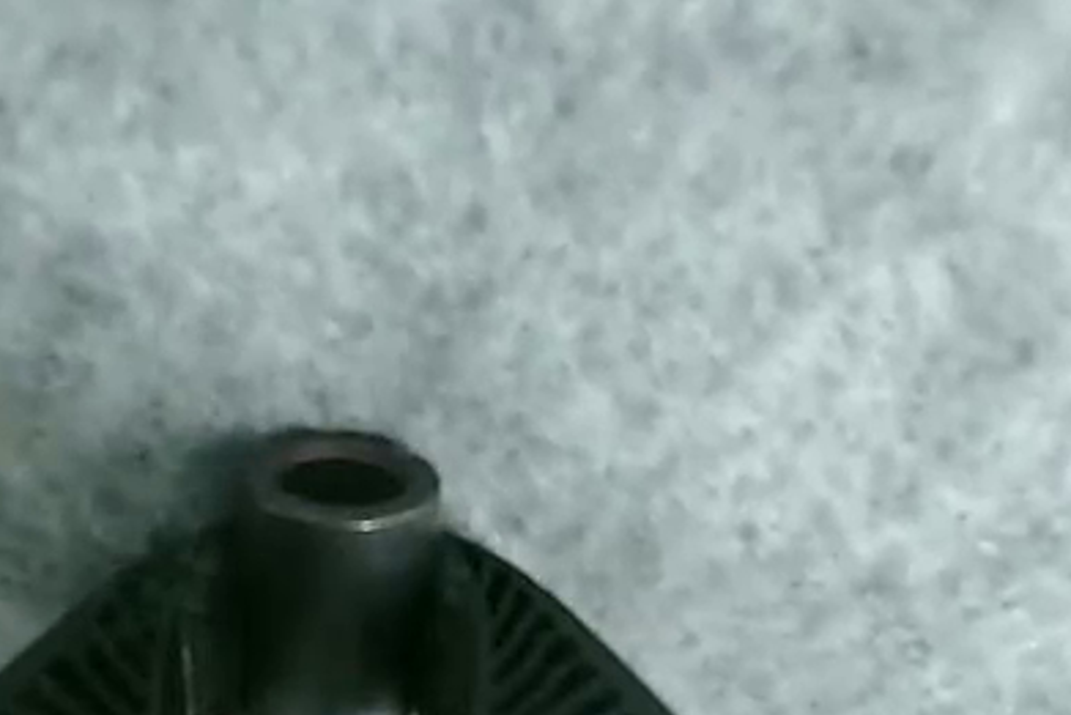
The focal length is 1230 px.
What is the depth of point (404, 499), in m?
0.105
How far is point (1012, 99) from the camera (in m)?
0.098
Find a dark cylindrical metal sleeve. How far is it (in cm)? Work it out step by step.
Pixel: (338, 527)
Opposite edges: (238, 624), (418, 647)
Apparent span = sqrt((418 - 238)**2 + (647 - 624)**2) = 181 px
Physical span ~ 1.6 cm
Depth = focal length * physical span / apparent span = 1230 * 1.6 / 181 = 10.9 cm
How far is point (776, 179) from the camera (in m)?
0.102
